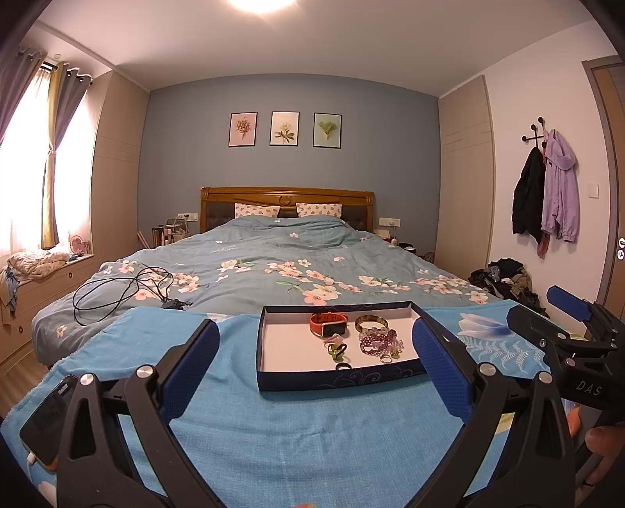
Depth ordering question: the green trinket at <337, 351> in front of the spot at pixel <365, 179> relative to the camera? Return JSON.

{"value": true}

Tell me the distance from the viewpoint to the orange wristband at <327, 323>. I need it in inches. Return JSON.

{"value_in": 14.9}

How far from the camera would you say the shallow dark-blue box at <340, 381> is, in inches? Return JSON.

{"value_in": 10.2}

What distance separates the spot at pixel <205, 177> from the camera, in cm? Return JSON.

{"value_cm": 231.4}

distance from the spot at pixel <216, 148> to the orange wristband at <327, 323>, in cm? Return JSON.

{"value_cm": 249.5}

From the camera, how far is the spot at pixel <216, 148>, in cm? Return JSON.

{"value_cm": 226.3}

